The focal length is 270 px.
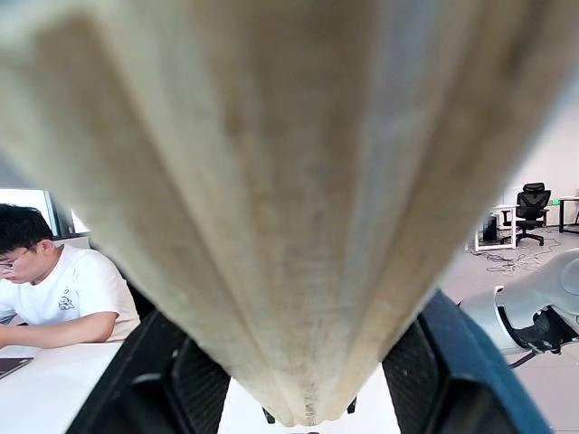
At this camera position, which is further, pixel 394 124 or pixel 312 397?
pixel 312 397

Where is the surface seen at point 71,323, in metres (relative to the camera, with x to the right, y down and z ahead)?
(-0.742, 0.289, 0.893)

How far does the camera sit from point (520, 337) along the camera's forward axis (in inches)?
11.32

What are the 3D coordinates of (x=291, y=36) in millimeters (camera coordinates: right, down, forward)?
(-1, -23, 32)

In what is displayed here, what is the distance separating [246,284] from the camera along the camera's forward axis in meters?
0.05

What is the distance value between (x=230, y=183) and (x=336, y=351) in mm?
46

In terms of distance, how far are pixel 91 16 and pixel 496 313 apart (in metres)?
0.38

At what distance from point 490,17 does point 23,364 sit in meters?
1.16

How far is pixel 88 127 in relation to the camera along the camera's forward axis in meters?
0.04

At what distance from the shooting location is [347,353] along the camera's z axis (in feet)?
0.21

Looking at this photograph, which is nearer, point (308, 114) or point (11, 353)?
point (308, 114)

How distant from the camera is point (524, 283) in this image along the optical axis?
0.968 feet

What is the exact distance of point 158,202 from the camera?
42 mm

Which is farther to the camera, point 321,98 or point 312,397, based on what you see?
point 312,397

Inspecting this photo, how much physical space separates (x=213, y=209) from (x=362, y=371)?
0.06 m

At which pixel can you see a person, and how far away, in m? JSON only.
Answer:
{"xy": [54, 289], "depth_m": 0.977}

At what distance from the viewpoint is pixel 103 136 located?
38 millimetres

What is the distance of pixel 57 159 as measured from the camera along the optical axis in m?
0.04
